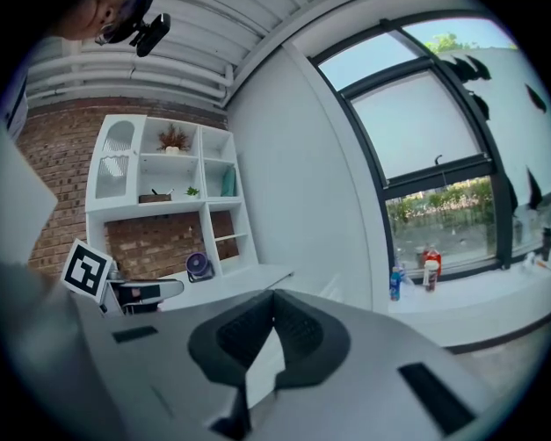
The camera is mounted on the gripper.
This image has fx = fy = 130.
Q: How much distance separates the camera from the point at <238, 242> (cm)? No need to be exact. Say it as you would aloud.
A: One hundred eight centimetres
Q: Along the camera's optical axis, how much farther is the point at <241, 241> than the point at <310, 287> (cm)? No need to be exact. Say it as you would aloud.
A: Forty-two centimetres
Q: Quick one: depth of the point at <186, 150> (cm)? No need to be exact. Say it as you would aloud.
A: Eighty-two centimetres
